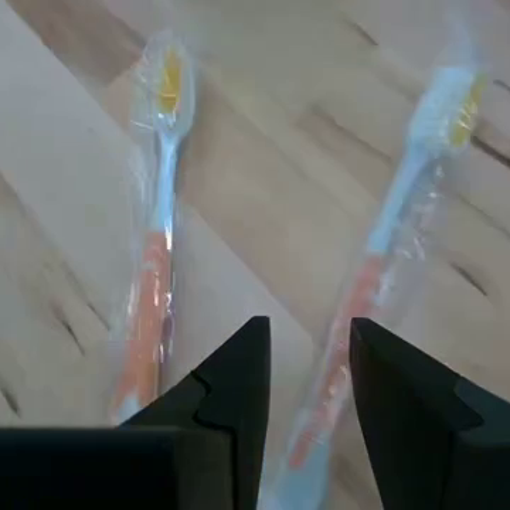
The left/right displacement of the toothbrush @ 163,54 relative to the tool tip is 48 millimeters to the left.
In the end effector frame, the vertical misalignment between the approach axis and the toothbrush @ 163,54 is 66 millimeters up.
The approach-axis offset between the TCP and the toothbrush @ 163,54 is 89 millimeters.
